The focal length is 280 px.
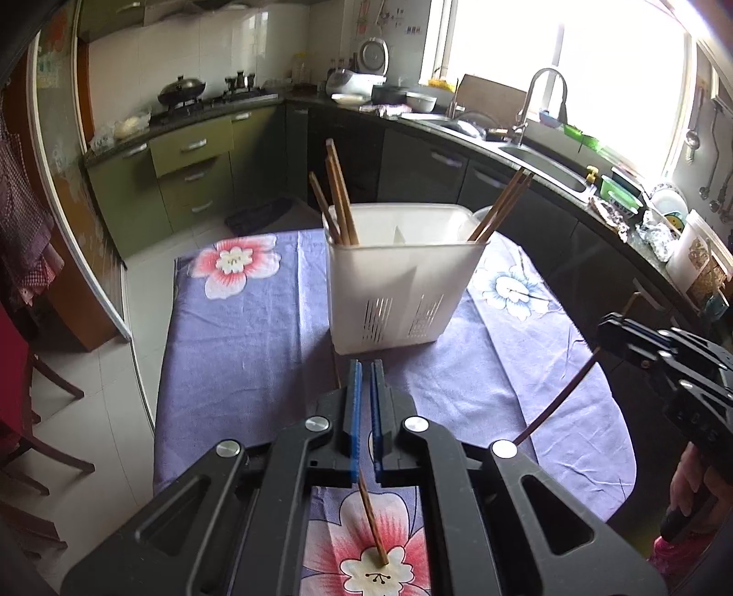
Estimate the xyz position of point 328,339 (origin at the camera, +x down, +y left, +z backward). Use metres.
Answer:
(0.047, 0.043, -0.337)

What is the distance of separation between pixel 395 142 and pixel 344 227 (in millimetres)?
1006

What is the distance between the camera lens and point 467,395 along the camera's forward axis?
29.8cm

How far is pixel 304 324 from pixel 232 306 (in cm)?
11.0

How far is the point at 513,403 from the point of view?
291 mm

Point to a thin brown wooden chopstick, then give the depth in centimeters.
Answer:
(374, 527), 19.7 centimeters

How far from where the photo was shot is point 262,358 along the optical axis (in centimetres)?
31.0

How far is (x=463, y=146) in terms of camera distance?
2.587ft

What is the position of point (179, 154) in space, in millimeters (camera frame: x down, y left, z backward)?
(-783, 987, -1123)

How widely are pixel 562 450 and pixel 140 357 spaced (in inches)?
59.33

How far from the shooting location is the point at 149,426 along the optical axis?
2.634 feet

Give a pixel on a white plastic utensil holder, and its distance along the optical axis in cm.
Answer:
[393, 294], 25.4 cm

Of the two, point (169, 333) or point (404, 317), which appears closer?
point (404, 317)

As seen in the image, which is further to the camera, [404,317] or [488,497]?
[404,317]

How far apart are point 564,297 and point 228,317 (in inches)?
36.19

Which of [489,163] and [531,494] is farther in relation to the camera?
[489,163]

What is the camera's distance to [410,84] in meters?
1.205

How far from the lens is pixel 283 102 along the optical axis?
1382 millimetres

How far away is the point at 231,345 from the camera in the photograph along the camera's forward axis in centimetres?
31.6
